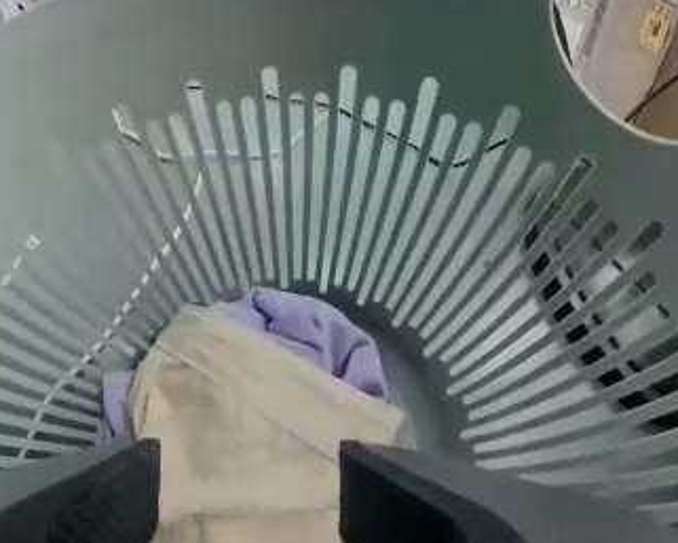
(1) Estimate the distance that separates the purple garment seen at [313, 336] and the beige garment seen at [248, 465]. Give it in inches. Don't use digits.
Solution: Four inches.
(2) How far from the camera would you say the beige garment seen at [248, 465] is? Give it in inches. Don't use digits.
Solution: Seven inches.
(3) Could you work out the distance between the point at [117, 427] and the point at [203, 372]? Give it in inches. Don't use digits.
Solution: Four inches.
